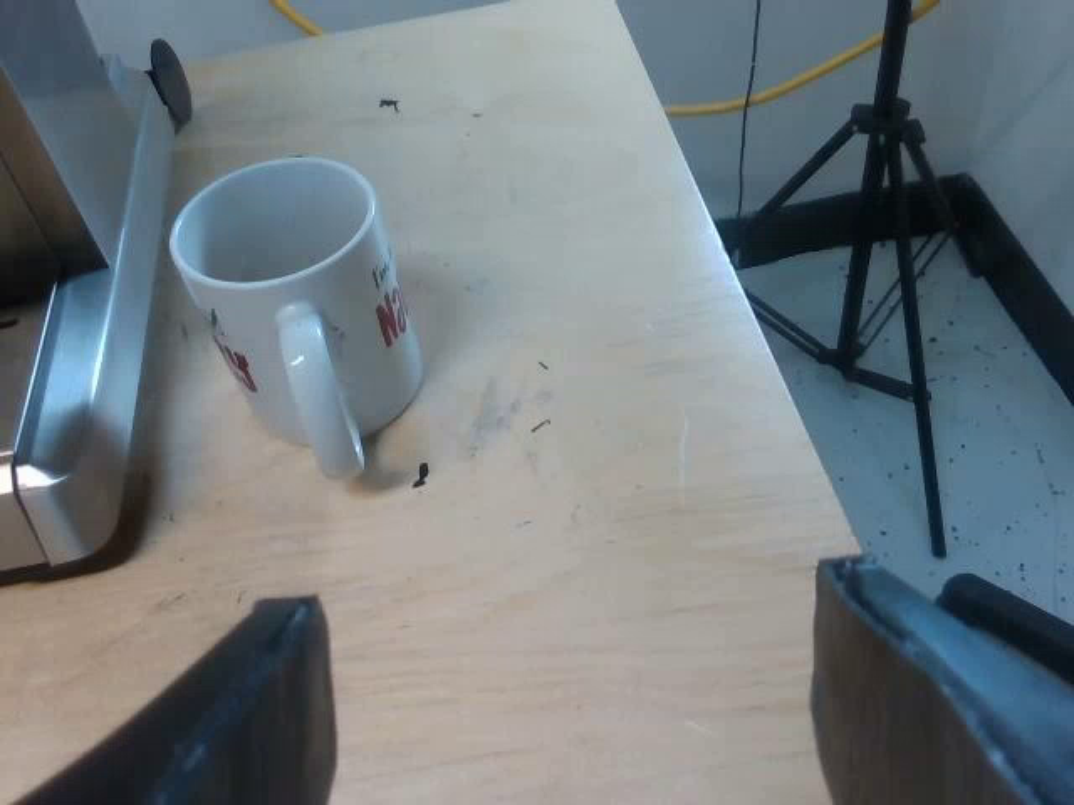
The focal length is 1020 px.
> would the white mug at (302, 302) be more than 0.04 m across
yep
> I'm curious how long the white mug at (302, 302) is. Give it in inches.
4.8 in
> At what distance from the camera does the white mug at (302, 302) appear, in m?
0.389 m
